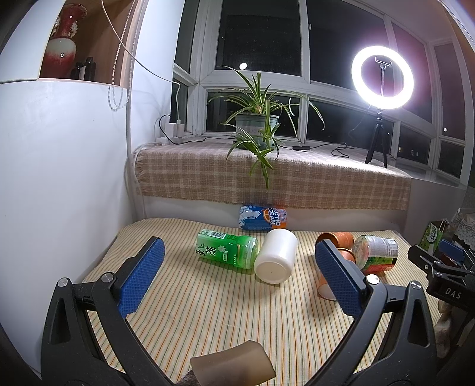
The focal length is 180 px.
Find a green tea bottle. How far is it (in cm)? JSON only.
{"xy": [238, 251], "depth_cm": 32.2}
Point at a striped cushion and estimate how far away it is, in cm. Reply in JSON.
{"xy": [198, 307], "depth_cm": 24.6}
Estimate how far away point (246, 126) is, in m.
0.556
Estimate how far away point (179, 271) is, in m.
0.320
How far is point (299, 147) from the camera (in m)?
0.649
